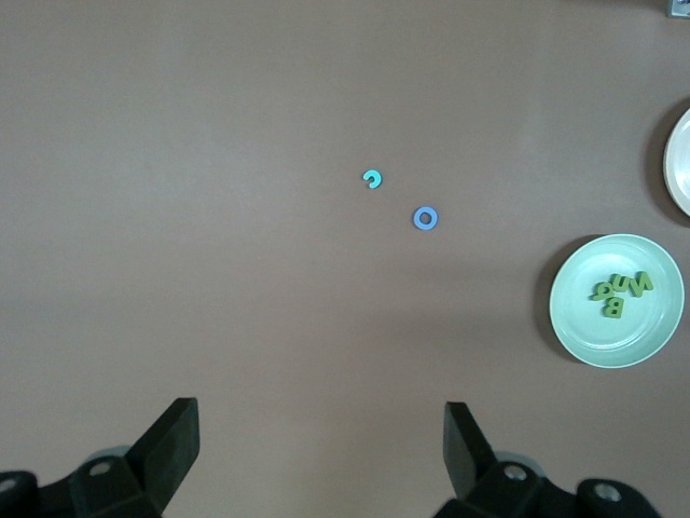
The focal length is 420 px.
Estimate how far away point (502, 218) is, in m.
0.61
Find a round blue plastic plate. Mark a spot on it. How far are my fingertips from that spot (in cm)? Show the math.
Where the fingertips would meet: at (322, 421), depth ~ 16.4 cm
Round blue plastic plate: at (607, 342), depth ~ 62.9 cm
Forward = object depth - fingertip depth = 62.9 - 16.4 = 46.5 cm
Right of the fingertips ~ 40.4 cm
Down from the fingertips ~ 5.8 cm
Distance = sqrt(forward**2 + right**2 + down**2) = sqrt(46.5**2 + 40.4**2 + 5.8**2) = 61.9 cm
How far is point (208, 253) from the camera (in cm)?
60.3
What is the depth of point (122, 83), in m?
0.58
